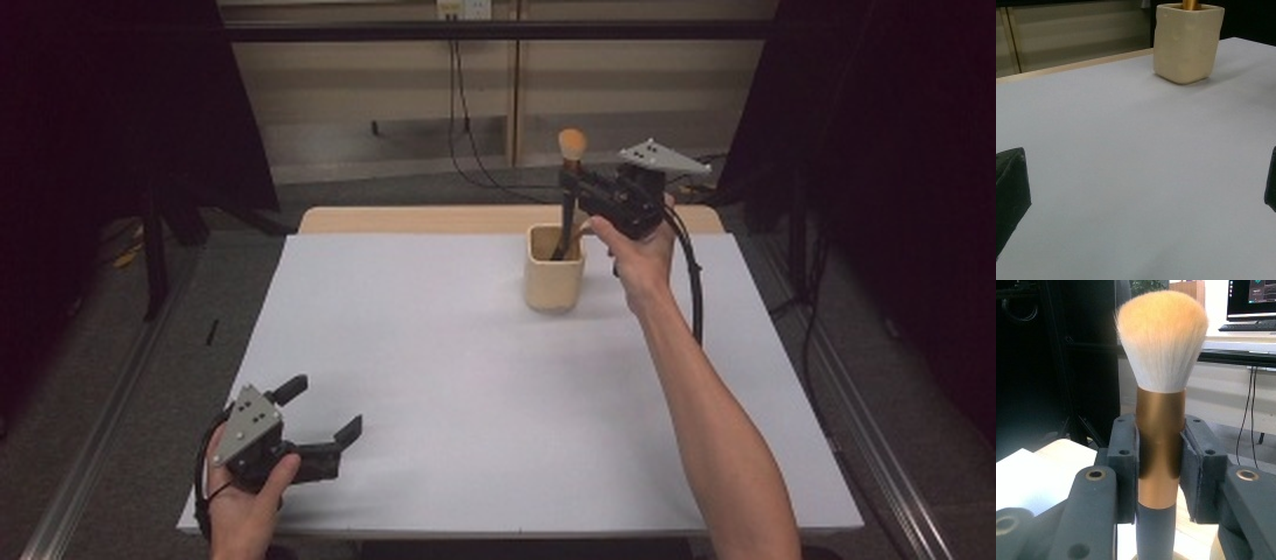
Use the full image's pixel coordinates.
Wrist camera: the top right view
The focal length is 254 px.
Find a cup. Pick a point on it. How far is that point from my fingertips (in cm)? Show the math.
Where the fingertips would meet: at (1144, 157), depth ≈ 11.4 cm
Cup: at (1187, 40), depth ≈ 36.2 cm
Ahead = object depth - fingertip depth = 36.2 - 11.4 = 24.8 cm
Right of the fingertips ≈ 8.4 cm
Down from the fingertips ≈ -15.1 cm
Distance = sqrt(ahead^2 + right^2 + down^2) = sqrt(24.8^2 + 8.4^2 + (-15.1)^2) = 30.2 cm
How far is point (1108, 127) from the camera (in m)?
0.301
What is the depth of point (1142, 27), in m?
1.844
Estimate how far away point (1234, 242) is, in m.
0.177
